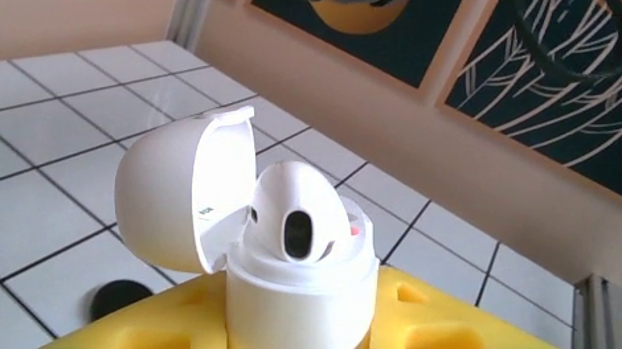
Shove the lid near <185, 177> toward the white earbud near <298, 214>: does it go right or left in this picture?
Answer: right
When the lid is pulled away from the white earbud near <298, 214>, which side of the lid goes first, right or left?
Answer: left
